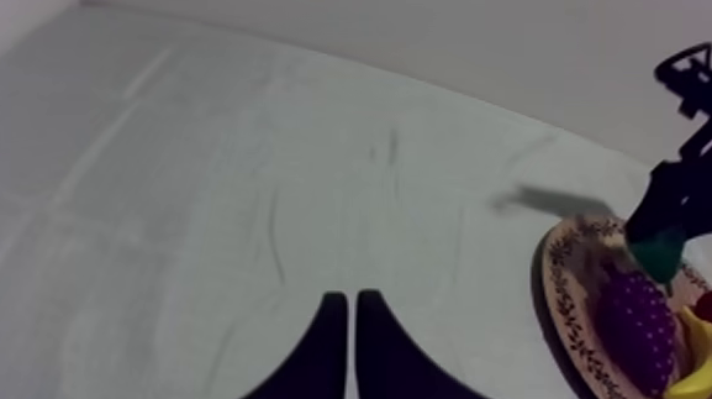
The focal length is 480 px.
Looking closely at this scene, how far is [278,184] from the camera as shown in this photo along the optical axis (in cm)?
42.4

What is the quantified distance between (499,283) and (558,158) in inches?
11.71

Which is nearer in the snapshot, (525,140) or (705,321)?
(705,321)

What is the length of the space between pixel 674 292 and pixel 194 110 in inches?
22.95

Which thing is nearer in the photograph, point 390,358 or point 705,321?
point 390,358

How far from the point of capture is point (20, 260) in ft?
0.950

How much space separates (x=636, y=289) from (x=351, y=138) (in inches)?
12.90

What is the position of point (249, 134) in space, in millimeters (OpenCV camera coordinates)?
(-106, -66, 468)

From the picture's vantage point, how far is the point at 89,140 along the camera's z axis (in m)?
0.399

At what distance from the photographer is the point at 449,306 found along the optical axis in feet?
1.223

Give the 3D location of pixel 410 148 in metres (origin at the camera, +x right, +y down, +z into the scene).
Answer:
(0.060, -0.056, 0.525)

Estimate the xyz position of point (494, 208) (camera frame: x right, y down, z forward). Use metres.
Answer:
(0.145, 0.009, 0.487)

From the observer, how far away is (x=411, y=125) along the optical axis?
1.854 ft

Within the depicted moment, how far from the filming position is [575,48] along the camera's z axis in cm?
62.3

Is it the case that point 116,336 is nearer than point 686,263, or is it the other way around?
point 116,336

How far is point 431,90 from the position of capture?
653mm

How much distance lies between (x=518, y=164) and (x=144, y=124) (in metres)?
0.434

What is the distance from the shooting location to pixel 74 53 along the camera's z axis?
1.631 feet

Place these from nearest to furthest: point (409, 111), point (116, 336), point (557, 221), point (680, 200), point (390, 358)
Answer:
point (390, 358), point (116, 336), point (680, 200), point (557, 221), point (409, 111)

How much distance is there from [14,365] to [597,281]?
0.508 metres

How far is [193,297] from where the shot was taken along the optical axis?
0.317 meters

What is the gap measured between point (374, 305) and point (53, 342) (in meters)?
0.258

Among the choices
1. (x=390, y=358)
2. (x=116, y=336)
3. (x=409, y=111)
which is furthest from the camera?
(x=409, y=111)
